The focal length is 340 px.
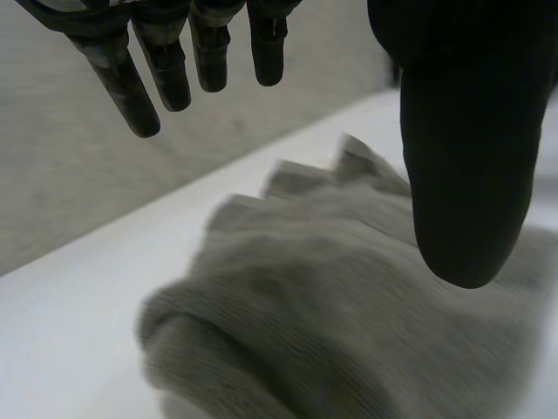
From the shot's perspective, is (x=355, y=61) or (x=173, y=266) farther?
(x=355, y=61)

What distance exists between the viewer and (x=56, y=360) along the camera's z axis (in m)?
0.336

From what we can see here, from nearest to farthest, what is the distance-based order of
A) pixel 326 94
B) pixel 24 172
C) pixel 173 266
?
pixel 173 266 < pixel 24 172 < pixel 326 94

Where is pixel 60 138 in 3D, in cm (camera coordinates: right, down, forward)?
(-40.0, -13.5, 62.0)

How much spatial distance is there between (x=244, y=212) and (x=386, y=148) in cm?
26.2

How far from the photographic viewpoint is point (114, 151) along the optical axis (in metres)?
0.671

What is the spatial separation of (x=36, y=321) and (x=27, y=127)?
36.0 centimetres

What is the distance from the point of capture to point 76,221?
66.0 centimetres

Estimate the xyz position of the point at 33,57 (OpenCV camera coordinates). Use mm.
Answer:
(-419, -264, 577)

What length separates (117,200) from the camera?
69.0cm

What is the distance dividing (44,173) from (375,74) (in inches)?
33.49

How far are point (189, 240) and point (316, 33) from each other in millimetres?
649

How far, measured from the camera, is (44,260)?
2.014 feet

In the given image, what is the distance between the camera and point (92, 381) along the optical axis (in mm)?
293

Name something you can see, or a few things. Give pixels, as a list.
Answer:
- towel (349,287)

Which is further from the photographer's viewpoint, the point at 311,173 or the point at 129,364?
the point at 311,173

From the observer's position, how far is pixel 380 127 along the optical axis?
2.129 ft

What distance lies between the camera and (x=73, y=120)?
2.050 feet
